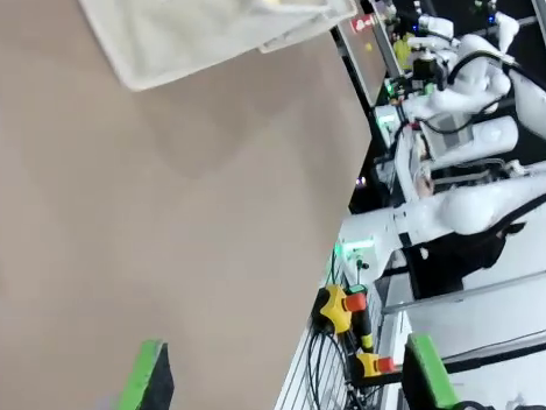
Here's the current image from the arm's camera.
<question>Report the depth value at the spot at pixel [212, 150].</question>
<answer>It's 42.0 centimetres away.</answer>
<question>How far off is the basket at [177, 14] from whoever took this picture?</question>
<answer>Around 29.2 centimetres.</answer>
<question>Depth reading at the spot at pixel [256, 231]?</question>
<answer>Close to 45.6 centimetres.</answer>
